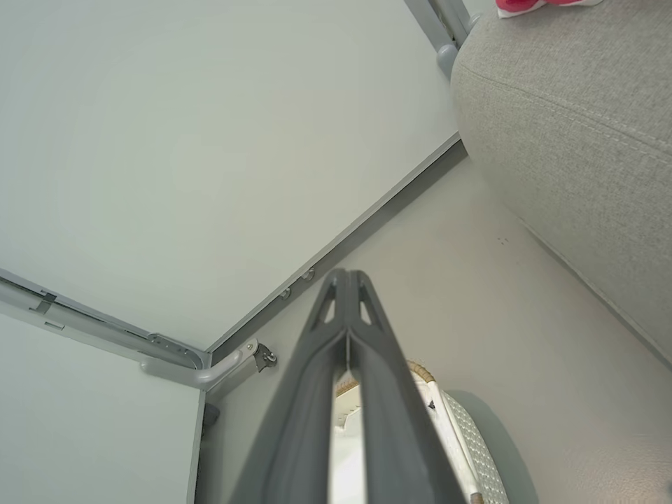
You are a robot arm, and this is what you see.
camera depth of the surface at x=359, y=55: 23.8 inches
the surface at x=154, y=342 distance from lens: 36.2 inches
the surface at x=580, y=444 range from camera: 15.2 inches
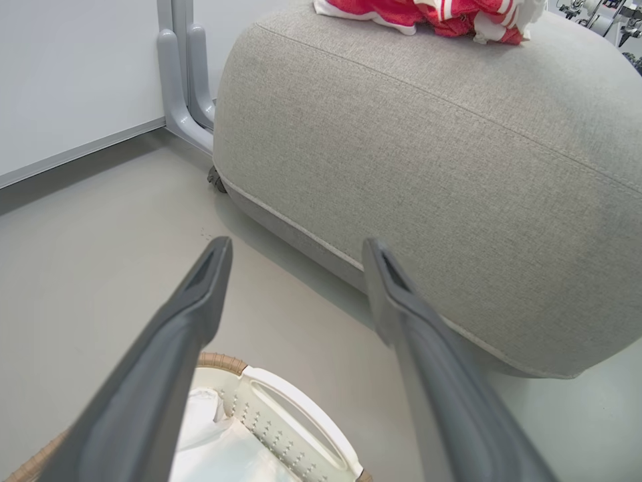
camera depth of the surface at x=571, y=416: 19.1 inches
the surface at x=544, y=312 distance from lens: 13.1 inches
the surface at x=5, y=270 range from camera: 15.9 inches
